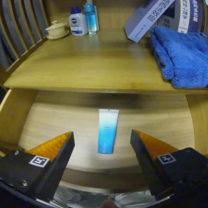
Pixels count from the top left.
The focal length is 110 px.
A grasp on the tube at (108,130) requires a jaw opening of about 4.0 cm.
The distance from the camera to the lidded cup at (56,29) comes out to 29.8 cm.
